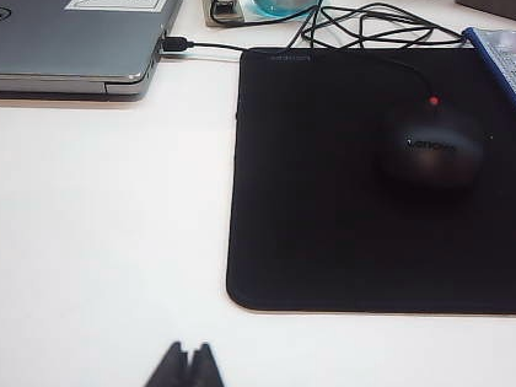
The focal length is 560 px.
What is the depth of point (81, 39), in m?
0.468
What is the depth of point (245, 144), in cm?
37.4
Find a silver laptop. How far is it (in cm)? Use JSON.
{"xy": [6, 35], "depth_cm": 47.8}
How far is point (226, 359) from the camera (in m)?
0.243
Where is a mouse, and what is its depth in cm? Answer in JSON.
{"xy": [431, 144], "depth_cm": 32.3}
